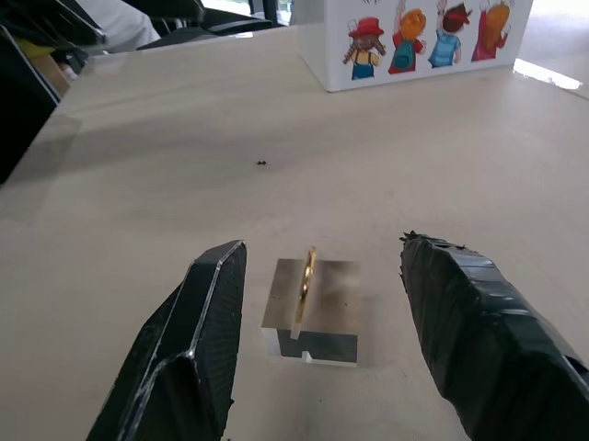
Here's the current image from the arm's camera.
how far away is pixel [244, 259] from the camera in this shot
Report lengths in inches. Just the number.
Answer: 4.2
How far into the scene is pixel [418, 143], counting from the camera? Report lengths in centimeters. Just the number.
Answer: 23.1
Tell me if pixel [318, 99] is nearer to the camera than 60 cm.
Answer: Yes
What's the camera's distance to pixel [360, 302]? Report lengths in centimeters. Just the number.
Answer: 14.1
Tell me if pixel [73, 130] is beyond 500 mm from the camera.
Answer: No
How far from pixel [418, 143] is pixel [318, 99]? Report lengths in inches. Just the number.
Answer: 4.0
